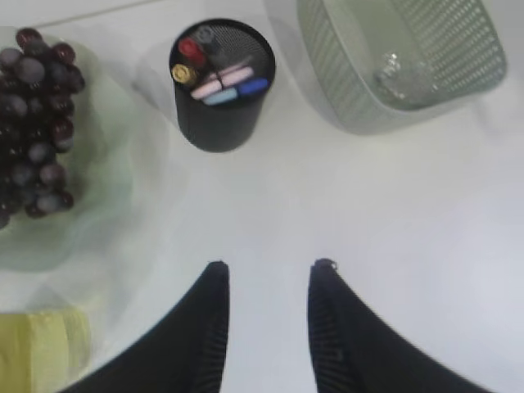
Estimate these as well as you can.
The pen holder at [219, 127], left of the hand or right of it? left
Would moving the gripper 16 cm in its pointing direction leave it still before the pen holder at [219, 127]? yes
